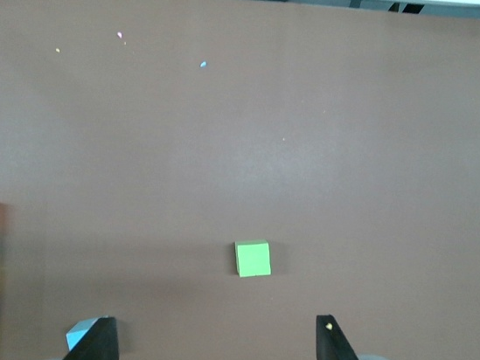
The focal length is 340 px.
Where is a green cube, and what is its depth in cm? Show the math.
Pixel: (253, 259)
Edge pixels: (251, 241), (254, 276)
Span in pixels = √((254 − 251)² + (276 − 241)²) = 35 px
Physical span ≈ 6.5 cm
Distance = focal length × physical span / span in pixels = 340 × 6.5 / 35 = 63.1 cm
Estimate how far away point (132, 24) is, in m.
0.672
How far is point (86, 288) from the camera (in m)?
0.676
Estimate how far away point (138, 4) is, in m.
0.671
